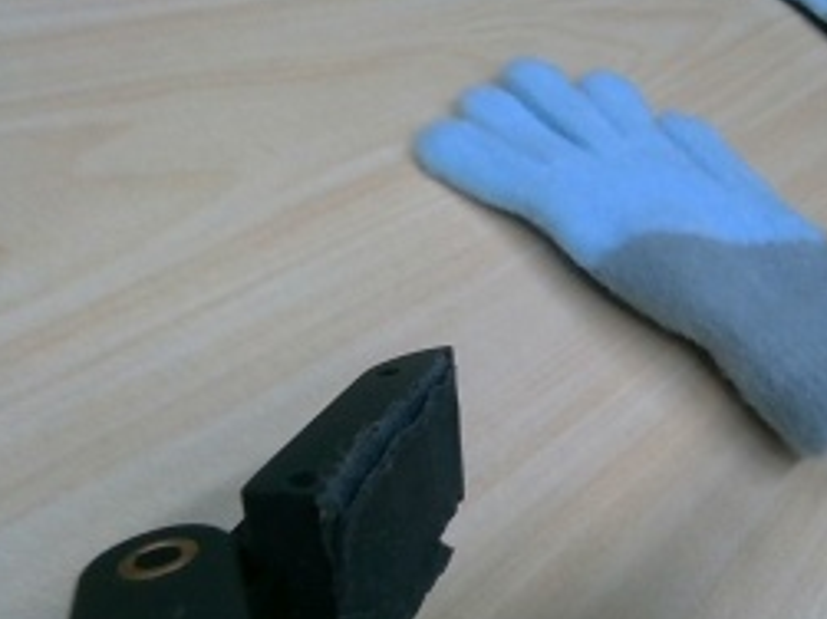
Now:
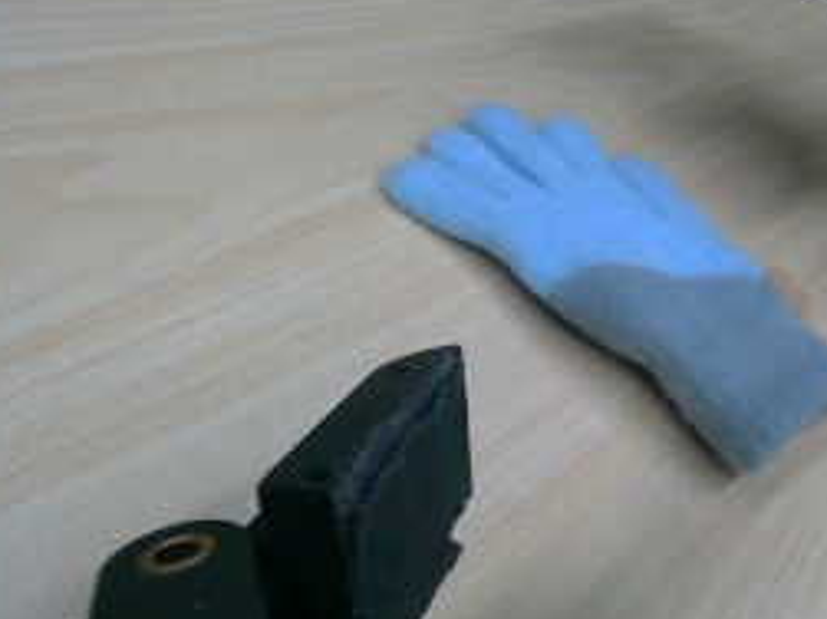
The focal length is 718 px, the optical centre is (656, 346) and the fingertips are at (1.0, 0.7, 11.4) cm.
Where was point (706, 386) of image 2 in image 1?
[768, 366]
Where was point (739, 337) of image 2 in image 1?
[800, 310]
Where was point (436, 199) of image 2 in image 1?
[471, 164]
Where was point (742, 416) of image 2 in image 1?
[808, 397]
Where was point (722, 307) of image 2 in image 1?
[781, 277]
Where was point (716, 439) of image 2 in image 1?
[779, 422]
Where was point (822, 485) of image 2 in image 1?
out of view
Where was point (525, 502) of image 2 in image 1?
[575, 493]
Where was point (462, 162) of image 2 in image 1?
[498, 124]
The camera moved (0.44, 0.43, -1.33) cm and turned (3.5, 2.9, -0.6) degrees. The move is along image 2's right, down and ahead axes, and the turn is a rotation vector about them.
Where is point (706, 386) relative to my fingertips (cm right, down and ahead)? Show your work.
In image 1: (768, 366)
Lens distortion: small
Without the rotation = (768, 366) rotated by (-3.5, -2.9, 0.6) degrees = (731, 411)
Parallax in x = 731 - 706 = 25 px
Pixels from centre = 731 - 656 = 75 px
Depth = (focal length * move right - pixels from centre * move ahead) / parallax = (718 * 0.44 - 75 * (-1.33)) / 25 = (315.92 - (-99.75)) / 25 = 415.67 / 25 = 16.6 cm
Right of the camera = (x - centre x) * depth / focal length = (706 - 656) * 16.6 / 718 = 1.2 cm
Down from the camera = (y - centre y) * depth / focal length = (386 - 346) * 16.6 / 718 = 0.9 cm
From the fingertips = (right, down, depth) - fingertips = (1.2, 0.9, 16.6) - (1.0, 0.7, 11.4) = (0.2, 0.2, 5.2) cm
Between the fingers? no
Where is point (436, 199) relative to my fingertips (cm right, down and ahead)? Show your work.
In image 1: (471, 164)
Lens distortion: small
Without the rotation = (471, 164) rotated by (-3.5, -2.9, 0.6) degrees = (436, 206)
Parallax in y = 206 - 199 = 7 px, too small to triangulate
Depth ~ 18.3 cm
Right of the camera = (x - centre x) * depth / focal length = (436 - 656) * 18.3 / 718 = -5.6 cm
Down from the camera = (y - centre y) * depth / focal length = (199 - 346) * 18.3 / 718 = -3.7 cm
From the fingertips = (right, down, depth) - fingertips = (-5.6, -3.7, 18.3) - (1.0, 0.7, 11.4) = (-6.6, -4.4, 6.9) cm
Between the fingers? no
